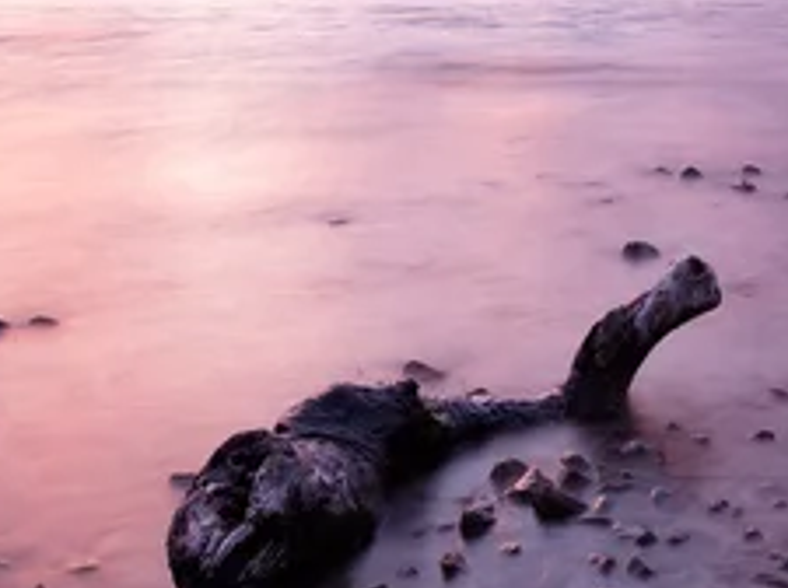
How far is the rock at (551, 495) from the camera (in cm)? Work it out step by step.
Edges: (518, 477), (575, 518)
Physical size: about 30.2 cm
Size in the image = sqrt((575 - 518)^2 + (518 - 477)^2) = 70 px
Focal length: about 1150 px
Depth = focal length * physical size / size in the image = 1150 * 30.2 / 70 = 496.1 cm
